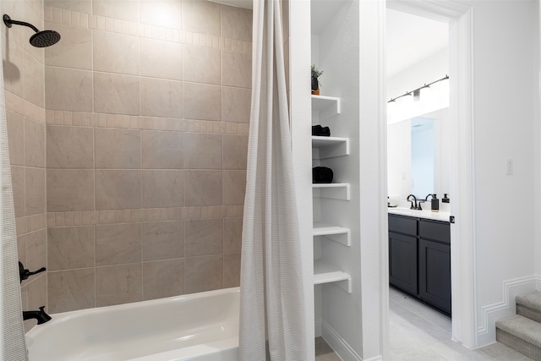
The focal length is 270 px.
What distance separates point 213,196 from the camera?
2.08 meters

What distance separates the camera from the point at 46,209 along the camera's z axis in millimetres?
1679

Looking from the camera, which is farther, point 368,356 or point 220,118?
point 220,118

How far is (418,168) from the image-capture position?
3.21 meters

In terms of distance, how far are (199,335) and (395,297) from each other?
1977 millimetres

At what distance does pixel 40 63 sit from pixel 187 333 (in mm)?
2001

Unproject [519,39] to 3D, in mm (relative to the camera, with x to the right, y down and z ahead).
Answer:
(1948, -1104, 2094)

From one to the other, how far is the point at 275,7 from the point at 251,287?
145 cm

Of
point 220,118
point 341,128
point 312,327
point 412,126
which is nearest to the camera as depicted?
point 312,327

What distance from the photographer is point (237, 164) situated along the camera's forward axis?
2145 millimetres

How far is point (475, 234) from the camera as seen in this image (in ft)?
6.25

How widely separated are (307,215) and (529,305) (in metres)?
1.91

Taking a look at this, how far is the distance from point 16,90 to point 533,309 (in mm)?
3600

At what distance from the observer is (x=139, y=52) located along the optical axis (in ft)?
6.14

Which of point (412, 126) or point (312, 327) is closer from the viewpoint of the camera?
point (312, 327)

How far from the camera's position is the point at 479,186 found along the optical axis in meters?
1.93

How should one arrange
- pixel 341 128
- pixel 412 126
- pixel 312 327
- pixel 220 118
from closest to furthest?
pixel 312 327, pixel 341 128, pixel 220 118, pixel 412 126

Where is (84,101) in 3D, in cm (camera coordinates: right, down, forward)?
(-121, -51, 175)

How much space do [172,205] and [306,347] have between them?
1275 mm

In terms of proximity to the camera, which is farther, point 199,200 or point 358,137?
point 199,200

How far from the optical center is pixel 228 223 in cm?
212

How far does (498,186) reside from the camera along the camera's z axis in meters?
2.00

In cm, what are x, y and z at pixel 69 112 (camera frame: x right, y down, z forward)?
(-129, -44, 172)
